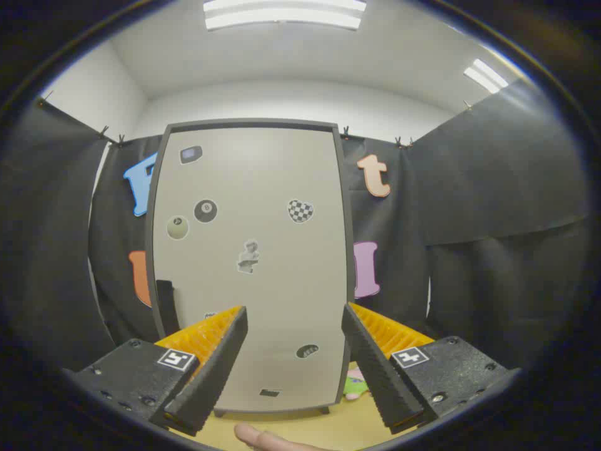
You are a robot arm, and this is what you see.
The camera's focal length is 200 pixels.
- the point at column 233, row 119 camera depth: 0.370 m.
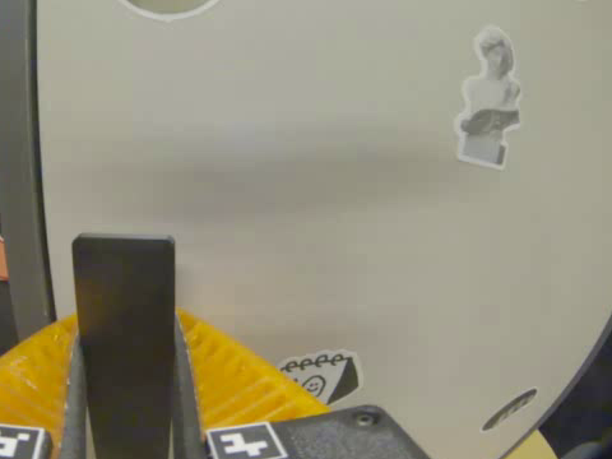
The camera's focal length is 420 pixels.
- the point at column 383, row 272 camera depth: 0.170 m.
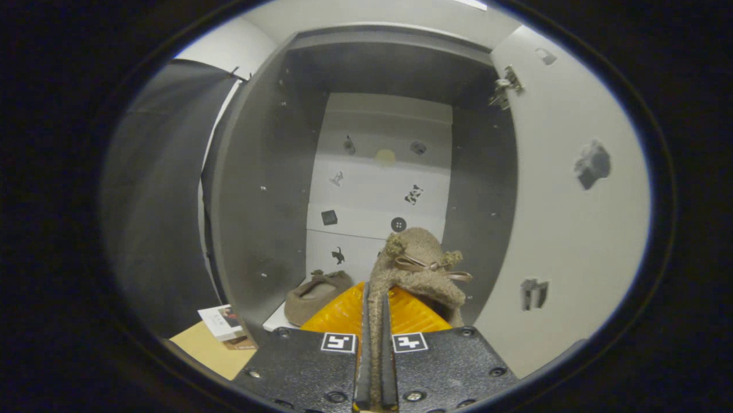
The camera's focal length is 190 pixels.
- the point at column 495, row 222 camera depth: 0.221 m.
